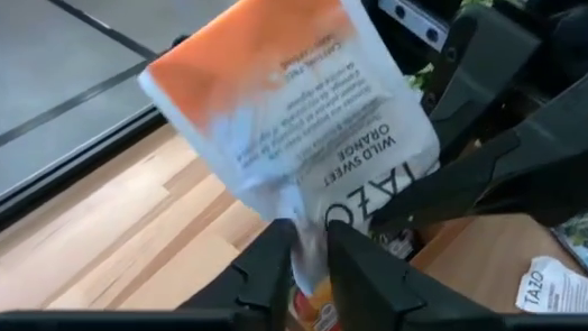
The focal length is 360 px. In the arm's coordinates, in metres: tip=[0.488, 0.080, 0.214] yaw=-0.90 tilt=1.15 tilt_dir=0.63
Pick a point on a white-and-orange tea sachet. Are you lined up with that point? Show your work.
White-and-orange tea sachet: pixel (296, 128)
Going straight down, the gripper lands at: (315, 239)
Offset right in the image ≈ -0.008 m
Offset up in the image ≈ 0.018 m
Image right, in the arm's axes = (cos(yaw), sin(yaw)) = (cos(-0.90), sin(-0.90)) = (0.622, -0.783)
Image up, in the arm's axes = (-sin(yaw), cos(yaw)) = (0.783, 0.622)
Move = offset right × image right + offset up × image up = -0.008 × (0.622, -0.783) + 0.018 × (0.783, 0.622) = (0.009, 0.017) m
New position = tip + move = (0.488, 0.080) + (0.009, 0.017) = (0.497, 0.097) m
Distance to move = √(0.009² + 0.017²) = 0.019 m
Lined up (within 0.02 m)? 0.019 < 0.02, so yes
